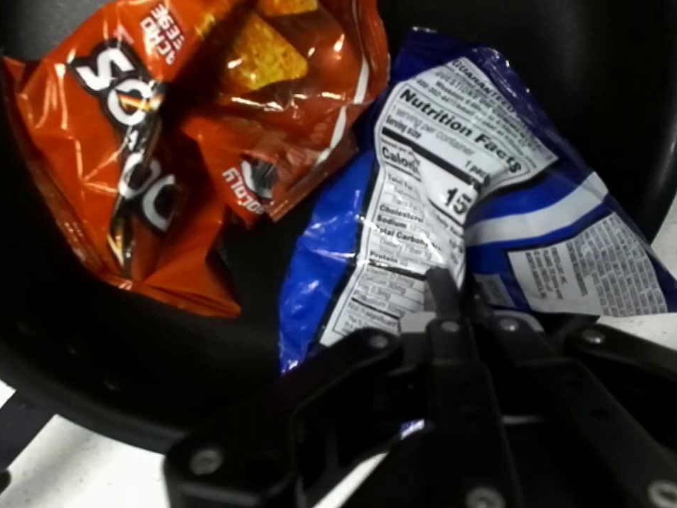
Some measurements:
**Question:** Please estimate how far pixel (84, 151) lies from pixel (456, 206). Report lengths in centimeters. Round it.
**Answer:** The distance is about 12 centimetres.

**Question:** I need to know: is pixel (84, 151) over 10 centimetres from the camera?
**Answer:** yes

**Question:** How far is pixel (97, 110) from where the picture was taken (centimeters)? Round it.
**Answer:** It's 17 centimetres away.

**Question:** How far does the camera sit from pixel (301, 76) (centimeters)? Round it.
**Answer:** 17 centimetres or so.

